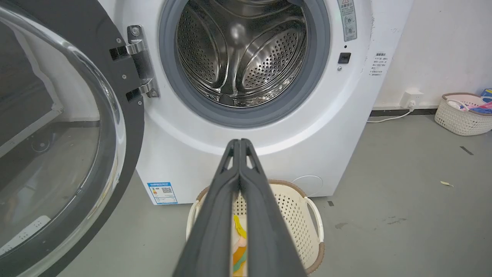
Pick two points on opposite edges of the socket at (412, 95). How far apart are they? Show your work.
True size ≈ 11.6 cm
Opposite edges: (407, 108), (415, 88)
Apparent size = sqrt((415 - 407)^2 + (108 - 88)^2) = 22 px
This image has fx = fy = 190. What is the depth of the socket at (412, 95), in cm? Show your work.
Depth = focal length * true size / apparent size = 190 * 11.6 / 22 = 100.2 cm
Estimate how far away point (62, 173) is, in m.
0.271
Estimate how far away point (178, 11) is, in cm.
32.3
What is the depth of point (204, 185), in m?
0.562
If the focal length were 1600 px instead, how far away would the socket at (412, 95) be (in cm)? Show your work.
Depth = focal length * true size / apparent size = 1600 * 11.6 / 22 = 843.6 cm
